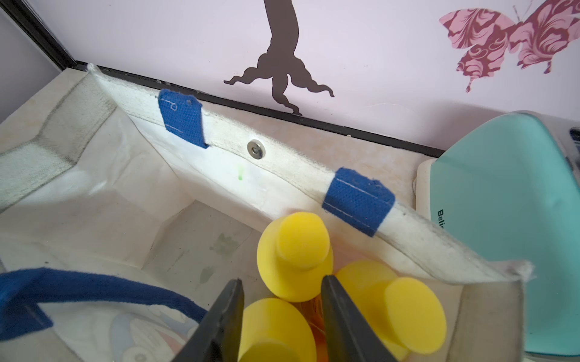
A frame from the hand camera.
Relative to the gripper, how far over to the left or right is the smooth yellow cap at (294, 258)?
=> Approximately 0.6 cm right.
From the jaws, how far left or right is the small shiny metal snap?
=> 2.1 cm left.
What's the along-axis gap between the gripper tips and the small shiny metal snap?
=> 8.2 cm more.
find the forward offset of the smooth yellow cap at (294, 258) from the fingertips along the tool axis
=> Looks like 1.2 cm.
